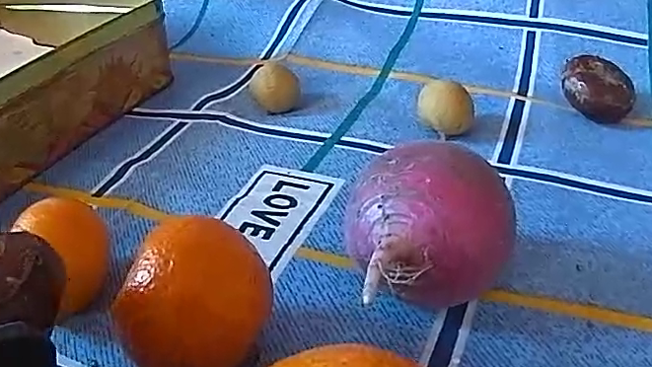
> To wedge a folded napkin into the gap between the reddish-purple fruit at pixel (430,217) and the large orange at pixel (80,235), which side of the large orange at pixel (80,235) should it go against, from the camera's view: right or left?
Right.
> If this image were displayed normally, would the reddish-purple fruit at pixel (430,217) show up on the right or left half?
Right.
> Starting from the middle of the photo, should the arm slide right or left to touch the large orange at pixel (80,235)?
Left.
